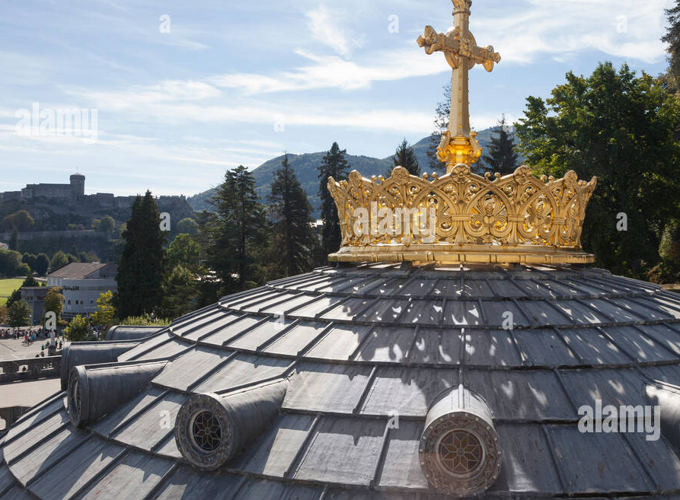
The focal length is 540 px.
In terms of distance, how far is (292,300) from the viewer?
1015 cm

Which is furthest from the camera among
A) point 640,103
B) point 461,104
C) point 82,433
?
point 640,103

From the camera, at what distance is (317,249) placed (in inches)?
2591

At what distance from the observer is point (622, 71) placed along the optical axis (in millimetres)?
41815

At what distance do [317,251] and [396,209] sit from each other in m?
55.6

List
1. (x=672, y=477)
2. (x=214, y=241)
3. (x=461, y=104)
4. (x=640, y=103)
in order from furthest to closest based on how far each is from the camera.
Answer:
1. (x=214, y=241)
2. (x=640, y=103)
3. (x=461, y=104)
4. (x=672, y=477)

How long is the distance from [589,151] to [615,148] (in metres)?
1.92

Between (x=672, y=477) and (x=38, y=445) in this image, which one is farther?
(x=38, y=445)

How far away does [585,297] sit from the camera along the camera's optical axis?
8803 mm

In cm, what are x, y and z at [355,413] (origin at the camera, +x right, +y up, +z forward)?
(21, -208, 681)

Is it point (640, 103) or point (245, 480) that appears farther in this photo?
point (640, 103)

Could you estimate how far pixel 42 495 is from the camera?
769cm

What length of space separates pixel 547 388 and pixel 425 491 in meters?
2.24

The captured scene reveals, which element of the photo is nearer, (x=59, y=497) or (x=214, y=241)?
(x=59, y=497)

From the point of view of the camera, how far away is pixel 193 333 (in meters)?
10.4

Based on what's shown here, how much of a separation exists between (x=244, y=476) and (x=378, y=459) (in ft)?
5.42

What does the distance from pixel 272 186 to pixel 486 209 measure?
58.4m

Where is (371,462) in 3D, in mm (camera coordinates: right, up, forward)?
(370, -2453, 6143)

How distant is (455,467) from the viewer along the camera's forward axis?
5667mm

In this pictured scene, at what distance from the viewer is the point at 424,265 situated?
10.4 metres

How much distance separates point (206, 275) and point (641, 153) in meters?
44.5

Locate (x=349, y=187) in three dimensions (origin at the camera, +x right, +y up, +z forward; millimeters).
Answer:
(210, 1275, 10987)

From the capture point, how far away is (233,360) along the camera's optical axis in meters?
8.69
